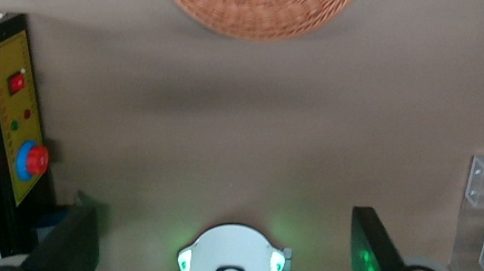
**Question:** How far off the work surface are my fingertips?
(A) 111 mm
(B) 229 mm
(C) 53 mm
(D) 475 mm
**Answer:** (D)

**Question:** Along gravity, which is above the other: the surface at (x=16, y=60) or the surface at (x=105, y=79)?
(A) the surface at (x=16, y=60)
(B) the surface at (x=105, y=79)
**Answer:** (A)

